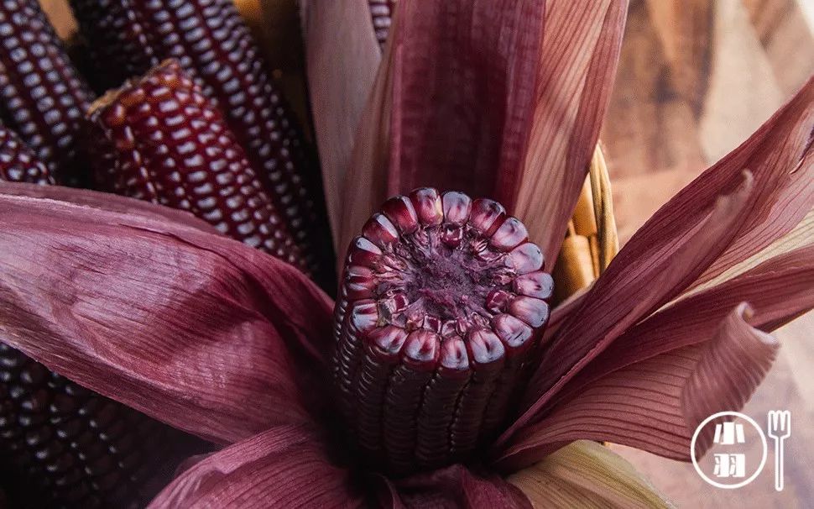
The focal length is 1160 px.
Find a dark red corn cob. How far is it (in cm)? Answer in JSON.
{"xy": [437, 327], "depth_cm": 24.1}
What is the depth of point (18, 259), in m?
0.235
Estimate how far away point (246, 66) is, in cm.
33.3
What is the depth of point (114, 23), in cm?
32.1
